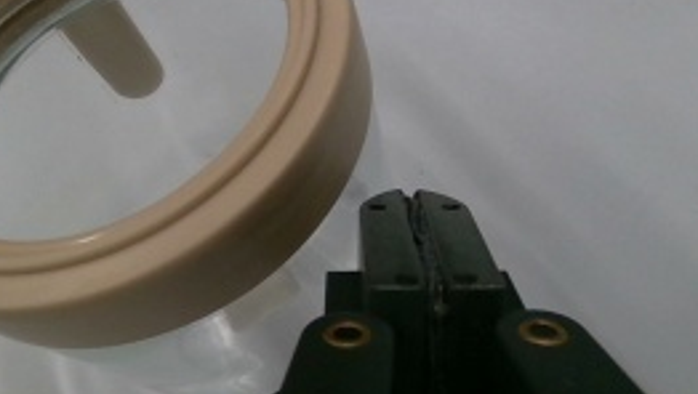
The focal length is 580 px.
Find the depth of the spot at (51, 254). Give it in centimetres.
8.4cm
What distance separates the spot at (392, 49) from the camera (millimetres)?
198mm
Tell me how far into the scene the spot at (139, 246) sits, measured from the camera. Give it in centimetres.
8.4cm
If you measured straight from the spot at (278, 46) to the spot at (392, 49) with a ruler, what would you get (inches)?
1.7in
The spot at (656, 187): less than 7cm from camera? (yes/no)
No
